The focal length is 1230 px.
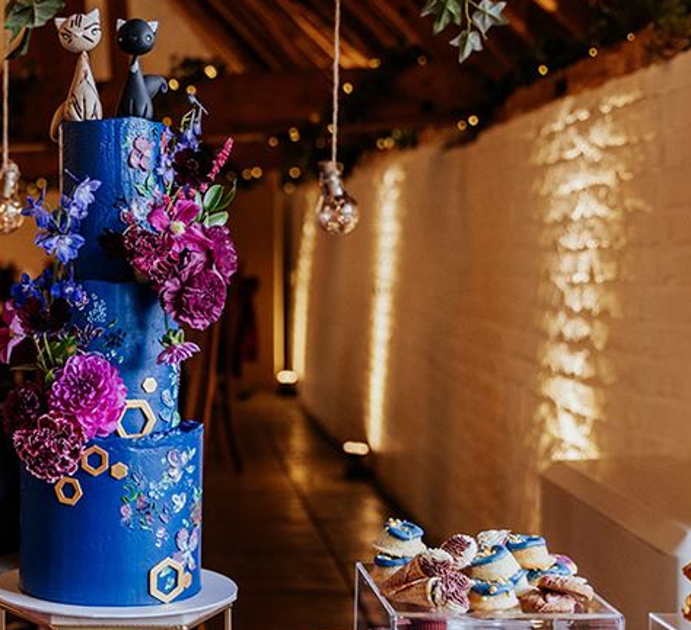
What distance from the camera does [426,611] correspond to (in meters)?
1.55

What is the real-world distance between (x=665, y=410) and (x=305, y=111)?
3.38 metres

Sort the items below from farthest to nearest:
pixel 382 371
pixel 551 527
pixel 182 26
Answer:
pixel 182 26, pixel 382 371, pixel 551 527

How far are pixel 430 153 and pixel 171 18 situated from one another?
668cm

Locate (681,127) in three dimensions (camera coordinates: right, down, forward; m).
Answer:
(0.91, -0.51, 3.39)

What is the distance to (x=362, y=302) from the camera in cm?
909

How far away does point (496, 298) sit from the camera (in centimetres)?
551

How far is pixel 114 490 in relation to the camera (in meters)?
1.67

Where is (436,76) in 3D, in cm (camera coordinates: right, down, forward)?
(42, -111, 579)

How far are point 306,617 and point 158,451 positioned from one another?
336cm

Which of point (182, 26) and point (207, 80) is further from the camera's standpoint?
point (182, 26)

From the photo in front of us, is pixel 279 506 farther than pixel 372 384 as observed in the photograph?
No

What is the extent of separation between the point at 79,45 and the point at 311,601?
3.70 m

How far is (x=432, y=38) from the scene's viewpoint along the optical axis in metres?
5.72

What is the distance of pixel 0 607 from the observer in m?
1.70

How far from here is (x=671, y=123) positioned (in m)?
3.48

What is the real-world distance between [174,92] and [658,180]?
3.30 m

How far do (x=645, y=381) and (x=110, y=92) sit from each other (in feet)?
11.9

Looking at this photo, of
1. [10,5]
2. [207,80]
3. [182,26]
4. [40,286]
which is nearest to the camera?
[40,286]

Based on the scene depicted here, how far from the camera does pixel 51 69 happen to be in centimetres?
704

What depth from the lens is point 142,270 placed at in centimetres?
162

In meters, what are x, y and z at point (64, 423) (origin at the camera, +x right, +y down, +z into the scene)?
(-0.36, 0.14, 1.58)

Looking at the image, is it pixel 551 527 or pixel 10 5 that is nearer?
pixel 10 5
